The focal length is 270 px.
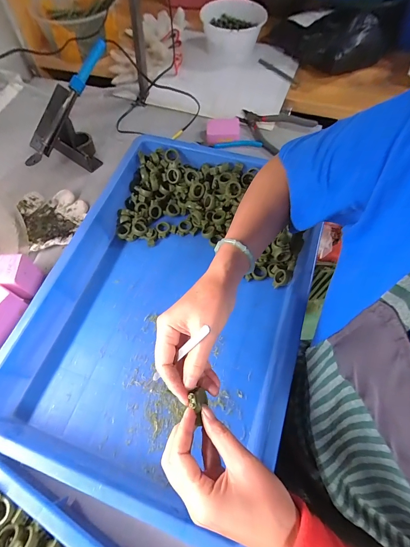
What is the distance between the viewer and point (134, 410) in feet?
1.199

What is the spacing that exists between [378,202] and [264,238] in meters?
0.124

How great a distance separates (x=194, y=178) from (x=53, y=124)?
1.038 feet

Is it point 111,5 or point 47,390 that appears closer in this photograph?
point 47,390

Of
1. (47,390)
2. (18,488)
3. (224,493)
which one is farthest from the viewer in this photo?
(47,390)

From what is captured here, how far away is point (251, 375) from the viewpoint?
0.400 m

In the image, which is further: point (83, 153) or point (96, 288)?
point (83, 153)

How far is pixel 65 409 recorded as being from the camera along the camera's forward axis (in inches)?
14.33

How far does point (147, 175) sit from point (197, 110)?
29.5cm

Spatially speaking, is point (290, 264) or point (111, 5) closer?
point (290, 264)

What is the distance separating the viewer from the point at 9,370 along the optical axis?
347mm

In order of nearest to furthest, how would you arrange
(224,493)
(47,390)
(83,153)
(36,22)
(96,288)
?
(224,493)
(47,390)
(96,288)
(83,153)
(36,22)

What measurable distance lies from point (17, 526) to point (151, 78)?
0.946 meters

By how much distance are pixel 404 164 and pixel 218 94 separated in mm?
727

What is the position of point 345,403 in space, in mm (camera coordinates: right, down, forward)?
(149, 140, 284)

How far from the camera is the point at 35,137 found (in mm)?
555

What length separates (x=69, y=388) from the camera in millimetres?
378

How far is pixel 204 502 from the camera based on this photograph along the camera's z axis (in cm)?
20.0

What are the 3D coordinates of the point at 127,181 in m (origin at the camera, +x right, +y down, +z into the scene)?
(-0.152, -0.172, 0.527)

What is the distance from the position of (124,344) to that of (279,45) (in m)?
0.953

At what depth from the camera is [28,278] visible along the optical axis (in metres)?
0.434

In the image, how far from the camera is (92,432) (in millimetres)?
352

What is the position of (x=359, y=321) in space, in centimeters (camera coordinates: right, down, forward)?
(14.1, 4.6, 25.5)
